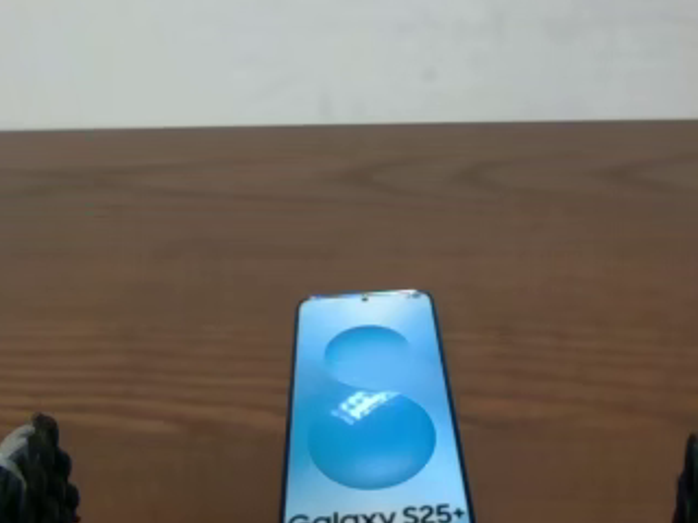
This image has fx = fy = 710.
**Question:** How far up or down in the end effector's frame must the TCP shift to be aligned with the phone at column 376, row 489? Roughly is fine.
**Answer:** Move 6 inches down.

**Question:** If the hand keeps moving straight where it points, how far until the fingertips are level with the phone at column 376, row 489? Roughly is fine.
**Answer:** 5 inches along the approach axis.

